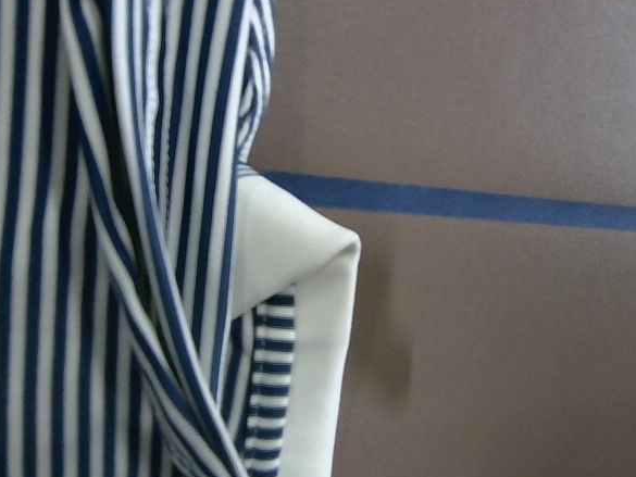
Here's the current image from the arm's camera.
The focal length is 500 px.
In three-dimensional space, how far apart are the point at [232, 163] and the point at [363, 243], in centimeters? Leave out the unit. 5
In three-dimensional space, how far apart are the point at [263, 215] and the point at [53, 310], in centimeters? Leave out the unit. 6
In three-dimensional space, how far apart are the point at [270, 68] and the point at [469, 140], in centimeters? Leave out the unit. 8
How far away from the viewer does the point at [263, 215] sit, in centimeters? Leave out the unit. 14
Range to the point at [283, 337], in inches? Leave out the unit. 6
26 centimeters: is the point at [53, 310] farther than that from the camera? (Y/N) N
